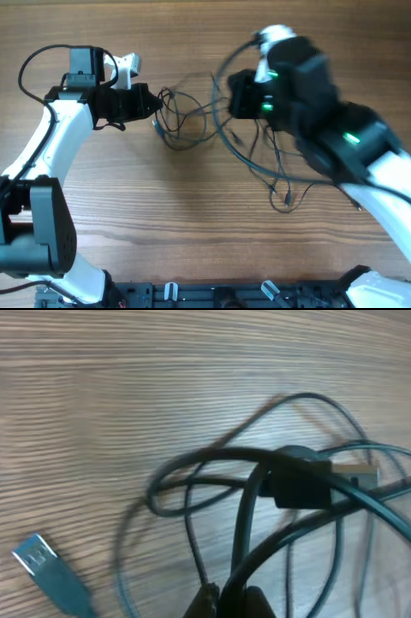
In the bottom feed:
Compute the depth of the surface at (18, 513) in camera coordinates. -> 17.3 centimeters
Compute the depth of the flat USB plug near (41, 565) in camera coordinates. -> 17.8 centimeters
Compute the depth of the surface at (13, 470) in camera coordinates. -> 17.2 centimeters
